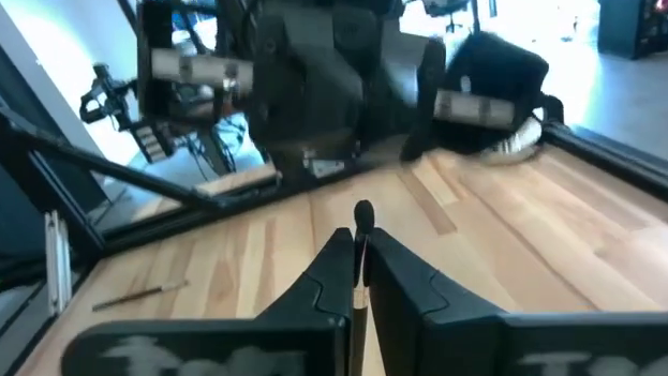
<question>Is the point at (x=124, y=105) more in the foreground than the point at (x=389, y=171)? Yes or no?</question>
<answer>No.</answer>
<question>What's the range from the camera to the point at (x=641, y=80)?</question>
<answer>2286 millimeters.</answer>
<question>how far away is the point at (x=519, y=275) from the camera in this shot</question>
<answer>315 millimeters.</answer>
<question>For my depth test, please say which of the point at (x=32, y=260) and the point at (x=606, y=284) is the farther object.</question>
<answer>The point at (x=32, y=260).</answer>
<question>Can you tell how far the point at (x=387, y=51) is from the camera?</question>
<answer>143 millimeters.</answer>
